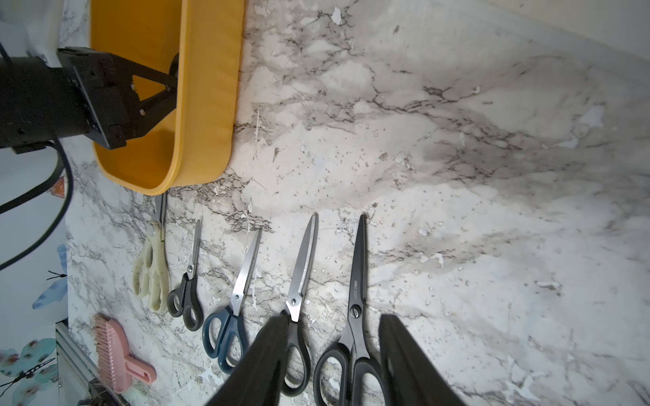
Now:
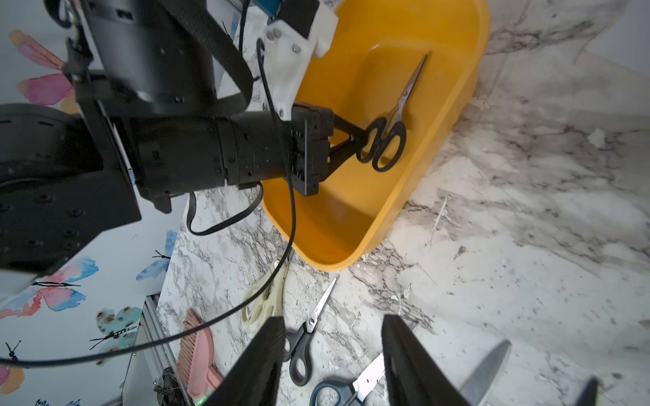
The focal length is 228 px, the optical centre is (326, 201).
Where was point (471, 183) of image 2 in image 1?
[271, 89]
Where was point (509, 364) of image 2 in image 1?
[319, 231]
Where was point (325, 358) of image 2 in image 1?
[209, 296]
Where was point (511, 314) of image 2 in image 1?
[314, 190]
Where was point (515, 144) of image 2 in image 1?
[292, 41]
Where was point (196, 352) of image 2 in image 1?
[112, 349]
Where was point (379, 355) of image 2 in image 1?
[243, 271]
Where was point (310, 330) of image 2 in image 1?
[190, 277]
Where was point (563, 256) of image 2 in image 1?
[333, 126]
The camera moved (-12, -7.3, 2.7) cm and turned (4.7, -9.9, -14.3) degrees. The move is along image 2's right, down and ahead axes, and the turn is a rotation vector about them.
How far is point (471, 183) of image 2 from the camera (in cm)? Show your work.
Same point in image 1: (271, 89)
Lens distortion: small, but non-square pixels can throw off triangulation
Depth ≈ 20.3 cm
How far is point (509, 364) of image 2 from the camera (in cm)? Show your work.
Same point in image 1: (319, 231)
Lens distortion: small, but non-square pixels can throw off triangulation
Depth ≈ 17.4 cm
